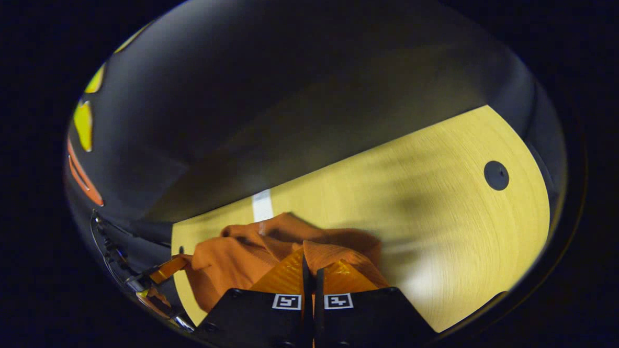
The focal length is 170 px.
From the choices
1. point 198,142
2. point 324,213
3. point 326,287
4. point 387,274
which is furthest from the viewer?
point 324,213

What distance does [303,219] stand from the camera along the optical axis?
0.899ft

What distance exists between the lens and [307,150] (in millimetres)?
222

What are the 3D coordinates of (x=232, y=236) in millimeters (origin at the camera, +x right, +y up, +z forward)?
(-162, -148, 302)

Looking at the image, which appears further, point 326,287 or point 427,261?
point 427,261

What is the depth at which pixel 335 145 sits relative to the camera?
0.754 feet

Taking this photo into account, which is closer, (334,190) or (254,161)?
(254,161)

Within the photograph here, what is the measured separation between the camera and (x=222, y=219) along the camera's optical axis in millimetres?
365

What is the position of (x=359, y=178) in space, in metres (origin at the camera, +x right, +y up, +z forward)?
(0.082, -0.009, 0.267)

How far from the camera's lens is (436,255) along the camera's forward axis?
0.489 ft

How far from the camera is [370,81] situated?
0.408 ft

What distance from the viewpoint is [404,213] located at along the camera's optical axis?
205mm

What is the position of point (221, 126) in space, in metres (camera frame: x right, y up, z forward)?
(-0.077, 0.047, 0.128)

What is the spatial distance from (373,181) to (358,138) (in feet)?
0.268

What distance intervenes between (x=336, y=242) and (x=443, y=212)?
0.163 m

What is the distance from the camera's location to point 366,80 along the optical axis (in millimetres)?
122

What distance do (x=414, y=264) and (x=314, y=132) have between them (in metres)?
0.231

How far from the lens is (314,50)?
8.3cm

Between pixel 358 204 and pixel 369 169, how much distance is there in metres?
0.071

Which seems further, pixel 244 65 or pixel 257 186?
pixel 257 186

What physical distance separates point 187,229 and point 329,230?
50.4cm

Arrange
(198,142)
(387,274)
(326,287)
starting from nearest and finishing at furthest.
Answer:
(326,287)
(198,142)
(387,274)

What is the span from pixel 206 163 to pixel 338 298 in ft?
0.638
